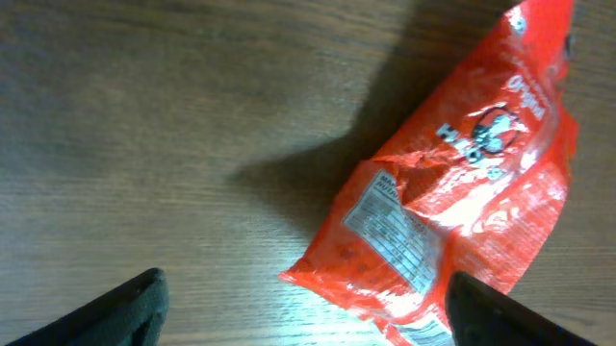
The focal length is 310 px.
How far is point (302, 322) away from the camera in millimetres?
167

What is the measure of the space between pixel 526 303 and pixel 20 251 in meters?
0.293

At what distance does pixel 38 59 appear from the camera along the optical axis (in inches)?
4.11

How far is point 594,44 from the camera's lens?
0.568 ft

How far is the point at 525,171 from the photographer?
13.3cm

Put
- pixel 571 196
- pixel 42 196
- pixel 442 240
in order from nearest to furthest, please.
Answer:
pixel 42 196, pixel 442 240, pixel 571 196

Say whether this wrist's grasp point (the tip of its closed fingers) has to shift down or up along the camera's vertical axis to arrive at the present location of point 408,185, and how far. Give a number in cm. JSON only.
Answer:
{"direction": "up", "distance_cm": 2.9}

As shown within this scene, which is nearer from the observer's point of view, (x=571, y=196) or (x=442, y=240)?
(x=442, y=240)

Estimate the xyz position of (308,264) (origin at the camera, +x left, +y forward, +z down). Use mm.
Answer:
(-1, 121, 36)

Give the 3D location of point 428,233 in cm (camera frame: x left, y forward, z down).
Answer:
(-5.3, 13.3, 2.6)

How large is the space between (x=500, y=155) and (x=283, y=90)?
0.093 m

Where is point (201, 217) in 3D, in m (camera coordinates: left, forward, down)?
(0.045, 0.136, 0.020)

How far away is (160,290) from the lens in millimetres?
92

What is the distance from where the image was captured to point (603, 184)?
20.9 centimetres

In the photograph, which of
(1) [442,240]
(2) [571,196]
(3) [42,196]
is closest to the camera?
(3) [42,196]

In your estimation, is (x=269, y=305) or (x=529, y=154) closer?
(x=529, y=154)

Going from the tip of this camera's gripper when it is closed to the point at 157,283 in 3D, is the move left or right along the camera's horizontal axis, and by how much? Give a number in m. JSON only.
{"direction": "left", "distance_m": 0.042}

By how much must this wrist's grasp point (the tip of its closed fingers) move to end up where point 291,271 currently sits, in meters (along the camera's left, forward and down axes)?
(0.005, 0.027, 0.004)

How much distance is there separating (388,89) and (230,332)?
5.56 inches

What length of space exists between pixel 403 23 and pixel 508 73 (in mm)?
49

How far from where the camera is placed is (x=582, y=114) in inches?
7.30

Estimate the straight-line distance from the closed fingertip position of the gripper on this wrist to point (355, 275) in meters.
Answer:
0.033

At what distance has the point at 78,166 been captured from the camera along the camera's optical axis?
11.7cm

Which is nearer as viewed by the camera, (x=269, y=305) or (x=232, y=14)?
(x=232, y=14)

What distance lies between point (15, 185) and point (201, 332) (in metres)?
0.099

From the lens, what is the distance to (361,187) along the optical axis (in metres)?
0.131

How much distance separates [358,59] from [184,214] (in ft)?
0.332
